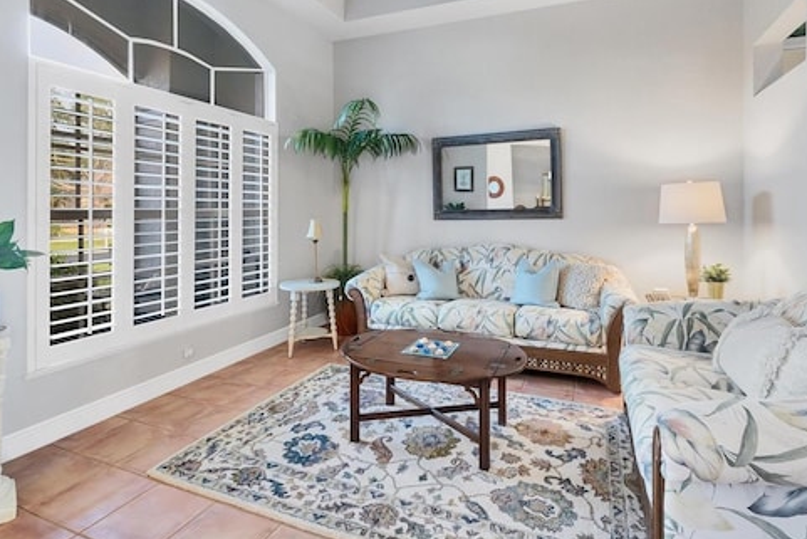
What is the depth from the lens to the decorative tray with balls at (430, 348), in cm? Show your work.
Opposite edges: (401, 352), (459, 345)
True size parallel to the image plane ~ 33.0 cm
Size in pixels = sqrt((459 - 401)**2 + (352 - 345)**2) = 58 px
Focal length ~ 450 px
Depth = focal length * true size / size in pixels = 450 * 33.0 / 58 = 256.0 cm
